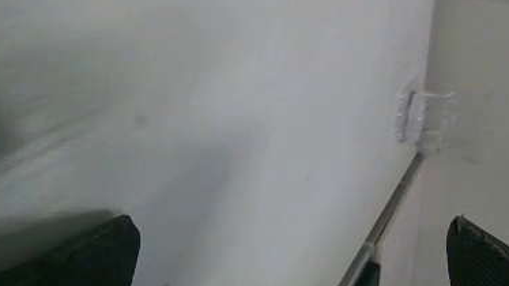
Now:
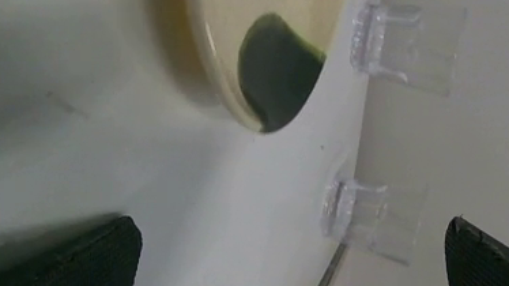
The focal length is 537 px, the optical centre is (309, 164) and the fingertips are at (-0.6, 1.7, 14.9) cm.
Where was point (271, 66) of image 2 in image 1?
out of view
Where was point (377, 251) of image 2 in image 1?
[448, 153]
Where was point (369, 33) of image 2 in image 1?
out of view
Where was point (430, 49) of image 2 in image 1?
out of view
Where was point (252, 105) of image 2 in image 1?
out of view
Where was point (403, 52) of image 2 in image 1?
out of view
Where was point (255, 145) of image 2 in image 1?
[344, 15]
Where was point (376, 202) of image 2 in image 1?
[444, 107]
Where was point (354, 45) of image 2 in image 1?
out of view
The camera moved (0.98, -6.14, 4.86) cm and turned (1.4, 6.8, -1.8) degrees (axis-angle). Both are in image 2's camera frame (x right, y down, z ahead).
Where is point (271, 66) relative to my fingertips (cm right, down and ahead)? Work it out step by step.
Match in image 1: out of view, so can't triangulate
Depth ≈ 20.8 cm
Right of the camera = (x − centre x) × depth / focal length = (271 − 309) × 20.8 / 537 = -1.5 cm
Down from the camera = (y − centre y) × depth / focal length = (66 − 164) × 20.8 / 537 = -3.8 cm
From the fingertips = (right, down, depth) − fingertips = (-1.5, -3.8, 20.8) − (-0.6, 1.7, 14.9) = (-0.9, -5.5, 5.9) cm
Between the fingers? no
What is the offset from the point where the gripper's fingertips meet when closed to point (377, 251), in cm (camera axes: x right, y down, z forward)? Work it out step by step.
Match in image 1: (448, 153)
Lens distortion: small
Without the rotation = (448, 153) rotated by (-1.4, -6.8, 1.8) degrees = (382, 170)
Shift in y = 170 − 251 = -81 px
Pixels from centre = 170 − 164 = 6 px
Depth = (focal length × move down − pixels from centre × move ahead) / shift = (537 × (-6.14) − 6 × 4.86) / (-81) = (-3297.18 − 29.16) / (-81) = -3326.34 / (-81) = 41.1 cm
Right of the camera = (x − centre x) × depth / focal length = (377 − 309) × 41.1 / 537 = 5.2 cm
Down from the camera = (y − centre y) × depth / focal length = (251 − 164) × 41.1 / 537 = 6.7 cm
From the fingertips = (right, down, depth) − fingertips = (5.2, 6.7, 41.1) − (-0.6, 1.7, 14.9) = (5.8, 5.0, 26.2) cm
Between the fingers? no
